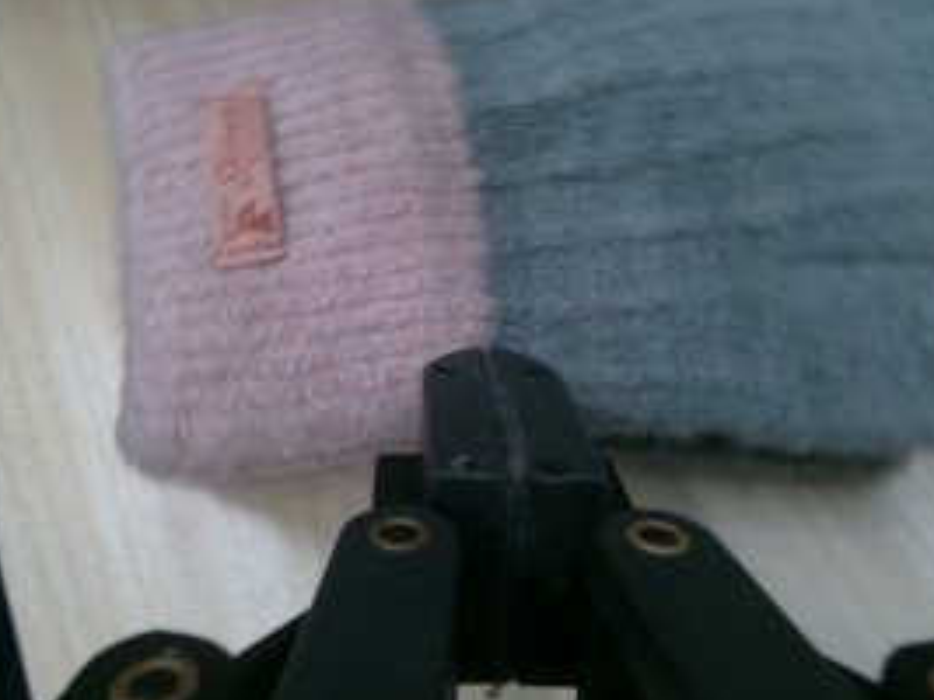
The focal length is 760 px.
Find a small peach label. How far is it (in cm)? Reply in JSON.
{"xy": [243, 176], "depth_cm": 12.5}
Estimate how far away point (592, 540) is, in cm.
7.0
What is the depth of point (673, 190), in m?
0.115
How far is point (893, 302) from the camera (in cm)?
9.8
